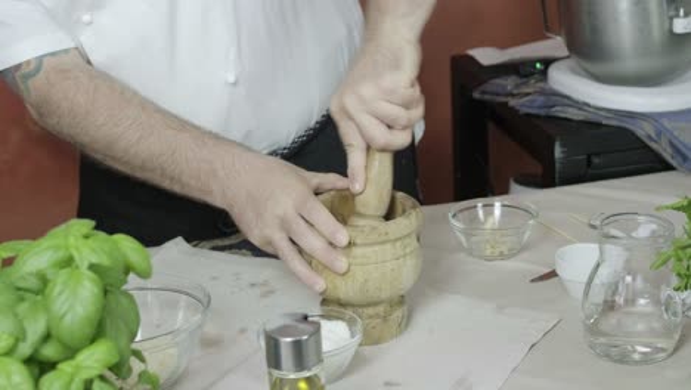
Width across the clear glass bowl at (492,226), please. Measure in feet. Answer in a sentence.
=> The width across the clear glass bowl at (492,226) works out to 0.3 feet.
The glass pitcher at (632,293) — real length? Measure in feet. Answer in a sentence.
=> The maximum extent of the glass pitcher at (632,293) is roughly 0.6 feet.
Ignore everything else; how wide is the wooden mortar at (375,253)? Measure in feet. Answer in a sentence.
=> The wooden mortar at (375,253) measures 0.4 feet across.
In the real world, how wide is the grinder metal lid at (293,343)? Measure in feet. Answer in a sentence.
=> The estimated width of the grinder metal lid at (293,343) is 0.2 feet.
Edge to edge, how wide is the glass pitcher at (632,293)? Measure in feet. Answer in a sentence.
=> The glass pitcher at (632,293) is approximately 0.4 feet in width.
